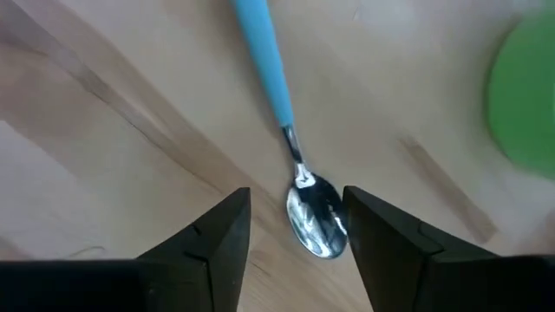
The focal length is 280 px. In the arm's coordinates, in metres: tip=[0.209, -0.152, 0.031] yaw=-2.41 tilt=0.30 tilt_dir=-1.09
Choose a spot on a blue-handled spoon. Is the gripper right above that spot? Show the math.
Blue-handled spoon: at (290, 152)
Going straight down, the gripper lands at: (289, 184)
Offset right in the picture ≈ 0.000 m
Offset up in the picture ≈ 0.017 m
Picture right, in the arm's axes = (cos(yaw), sin(yaw)) = (cos(-2.41), sin(-2.41)) = (-0.744, -0.668)
Picture up, in the arm's axes = (-sin(yaw), cos(yaw)) = (0.668, -0.744)
Move = offset right × picture right + offset up × picture up = 0.000 × (-0.744, -0.668) + 0.017 × (0.668, -0.744) = (0.011, -0.013) m
Target = tip + move = (0.209, -0.152) + (0.011, -0.013) = (0.220, -0.165) m
Length of the move = √(0.011² + (-0.013)²) = 0.017 m
Lined up (within 0.02 m)? 0.017 < 0.02, so yes
